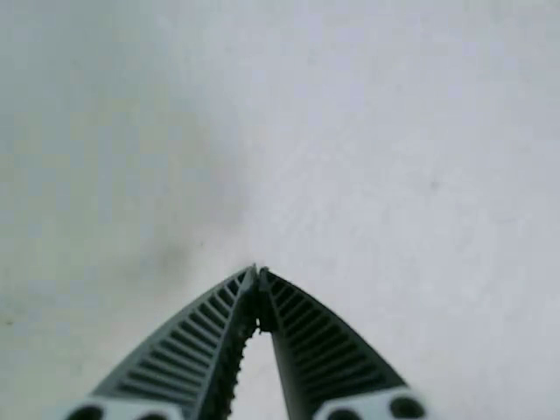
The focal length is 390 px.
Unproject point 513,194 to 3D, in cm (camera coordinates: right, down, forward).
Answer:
(10.3, -0.7, 17.5)

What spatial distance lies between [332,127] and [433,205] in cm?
5.4

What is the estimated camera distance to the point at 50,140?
13.0cm

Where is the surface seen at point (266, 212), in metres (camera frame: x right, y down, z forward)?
(-0.005, 0.001, 0.147)

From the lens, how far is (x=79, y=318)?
0.13 m

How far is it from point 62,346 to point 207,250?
5.5 centimetres

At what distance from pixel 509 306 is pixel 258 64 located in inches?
5.75

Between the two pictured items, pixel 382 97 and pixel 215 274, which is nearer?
pixel 215 274

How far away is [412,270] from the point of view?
0.16 metres

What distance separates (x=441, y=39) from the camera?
0.558 feet

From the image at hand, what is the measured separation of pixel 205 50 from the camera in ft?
0.47

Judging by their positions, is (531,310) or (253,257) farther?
(531,310)

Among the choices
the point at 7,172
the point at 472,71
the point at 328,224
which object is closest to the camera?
the point at 7,172

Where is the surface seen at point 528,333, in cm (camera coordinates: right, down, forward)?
(10.8, 5.4, 17.3)

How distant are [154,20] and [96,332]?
0.356ft

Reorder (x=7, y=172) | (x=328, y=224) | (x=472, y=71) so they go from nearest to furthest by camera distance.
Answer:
(x=7, y=172) → (x=328, y=224) → (x=472, y=71)

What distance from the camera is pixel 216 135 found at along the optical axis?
14.4cm

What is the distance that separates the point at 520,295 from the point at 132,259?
0.527ft

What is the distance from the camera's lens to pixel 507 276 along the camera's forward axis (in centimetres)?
17.2

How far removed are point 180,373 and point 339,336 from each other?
3.7 cm

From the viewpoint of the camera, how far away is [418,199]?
16.3 cm

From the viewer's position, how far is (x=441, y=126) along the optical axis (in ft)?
0.55

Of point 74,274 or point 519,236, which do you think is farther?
point 519,236
